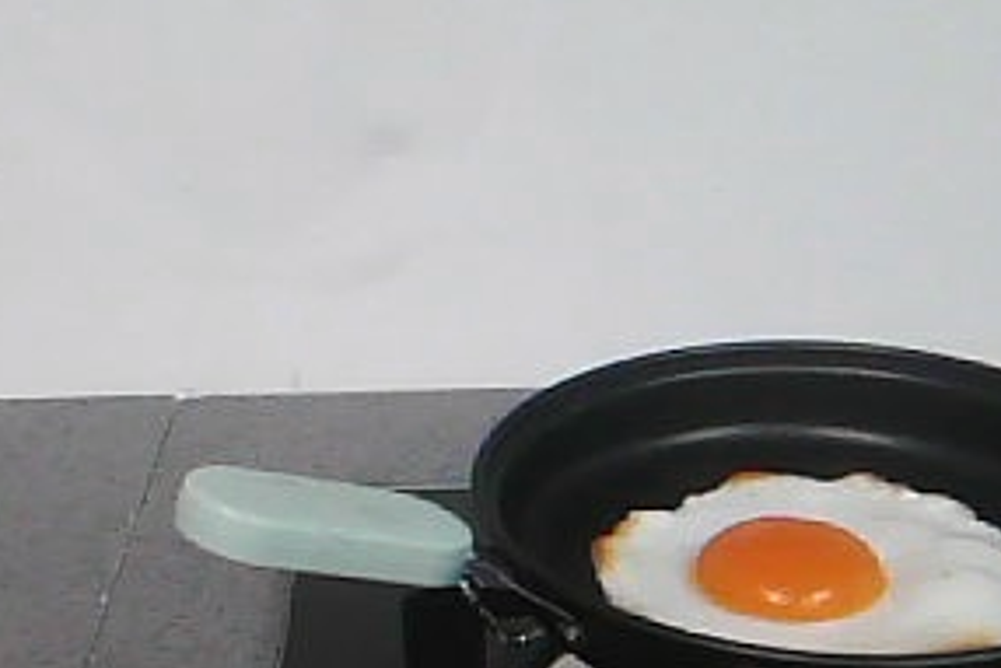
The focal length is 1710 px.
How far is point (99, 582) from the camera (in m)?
0.568
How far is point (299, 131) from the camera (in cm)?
65.0
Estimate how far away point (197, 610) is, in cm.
54.9
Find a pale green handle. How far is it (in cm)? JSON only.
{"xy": [271, 519], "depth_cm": 33.8}
